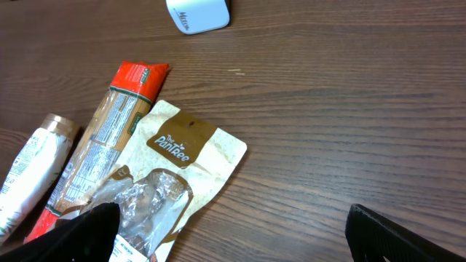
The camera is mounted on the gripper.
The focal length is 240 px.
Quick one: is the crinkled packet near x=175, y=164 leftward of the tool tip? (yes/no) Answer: Yes.
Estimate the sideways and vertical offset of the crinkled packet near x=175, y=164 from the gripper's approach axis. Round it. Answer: Left by 0.07 metres, down by 0.08 metres.
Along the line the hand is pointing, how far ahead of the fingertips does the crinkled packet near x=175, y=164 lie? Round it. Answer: 0.16 metres.
